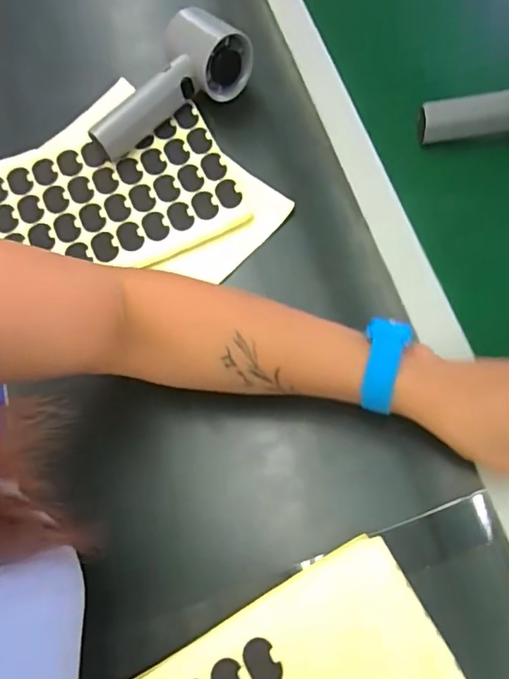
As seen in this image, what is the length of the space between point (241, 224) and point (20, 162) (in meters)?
0.206

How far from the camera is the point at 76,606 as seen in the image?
24.1 cm

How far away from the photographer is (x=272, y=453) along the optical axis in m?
0.365

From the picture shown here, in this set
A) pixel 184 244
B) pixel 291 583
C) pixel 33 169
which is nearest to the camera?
pixel 291 583

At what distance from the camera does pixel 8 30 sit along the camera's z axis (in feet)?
2.099

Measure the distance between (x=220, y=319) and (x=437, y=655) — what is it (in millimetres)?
244

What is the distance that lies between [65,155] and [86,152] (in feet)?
0.058

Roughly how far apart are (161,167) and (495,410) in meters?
0.346

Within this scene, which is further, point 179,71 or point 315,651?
point 179,71

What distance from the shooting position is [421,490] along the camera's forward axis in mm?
342

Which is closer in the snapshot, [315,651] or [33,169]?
[315,651]

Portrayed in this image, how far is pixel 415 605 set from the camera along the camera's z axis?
1.011 ft

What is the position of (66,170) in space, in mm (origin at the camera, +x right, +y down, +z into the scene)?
(-161, -145, 491)

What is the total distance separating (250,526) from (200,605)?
0.057 m

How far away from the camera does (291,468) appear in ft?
1.180

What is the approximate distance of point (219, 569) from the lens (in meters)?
0.337

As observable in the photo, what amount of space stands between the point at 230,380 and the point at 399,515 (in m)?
0.145

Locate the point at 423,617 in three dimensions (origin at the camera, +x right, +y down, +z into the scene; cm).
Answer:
(10.5, 17.3, 30.6)

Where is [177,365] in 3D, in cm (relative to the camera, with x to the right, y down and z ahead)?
(-4.8, 1.7, 34.1)

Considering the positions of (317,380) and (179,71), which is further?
(179,71)

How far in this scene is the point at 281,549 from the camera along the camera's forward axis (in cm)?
33.6

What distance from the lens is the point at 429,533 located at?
12.94 inches

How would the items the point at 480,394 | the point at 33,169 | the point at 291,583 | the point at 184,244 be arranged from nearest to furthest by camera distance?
1. the point at 480,394
2. the point at 291,583
3. the point at 184,244
4. the point at 33,169
